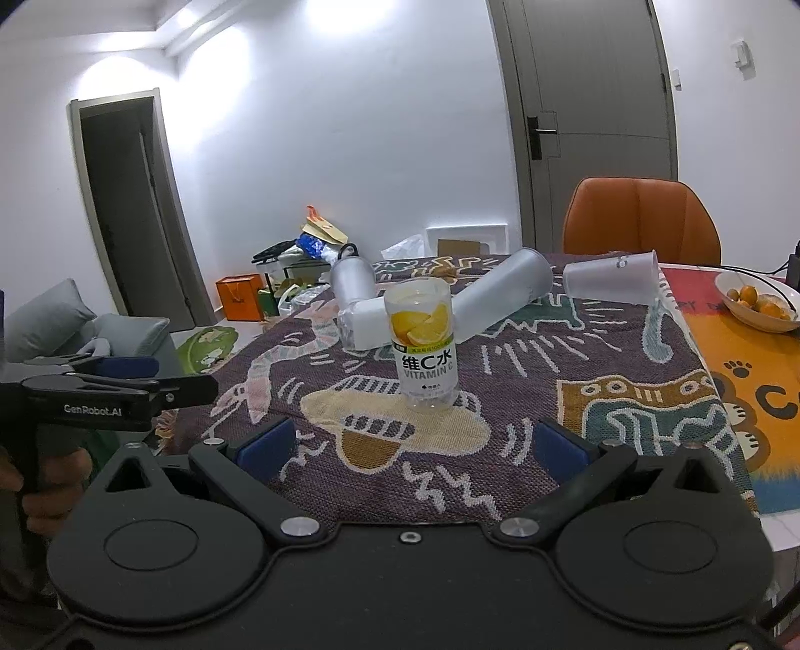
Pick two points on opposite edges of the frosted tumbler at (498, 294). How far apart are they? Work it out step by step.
True size ≈ 6.4 cm
Edges: (486, 274), (510, 314)
Size in pixels = √((510 - 486)² + (314 - 274)²) = 47 px
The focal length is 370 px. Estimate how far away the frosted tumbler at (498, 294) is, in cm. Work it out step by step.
Distance from the camera = focal length · true size / size in pixels = 370 · 6.4 / 47 = 50.4 cm
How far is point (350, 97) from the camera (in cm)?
176.2
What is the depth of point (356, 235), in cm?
216.6
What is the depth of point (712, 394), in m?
0.268
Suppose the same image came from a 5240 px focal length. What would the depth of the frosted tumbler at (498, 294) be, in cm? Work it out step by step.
Distance from the camera = focal length · true size / size in pixels = 5240 · 6.4 / 47 = 713.5 cm
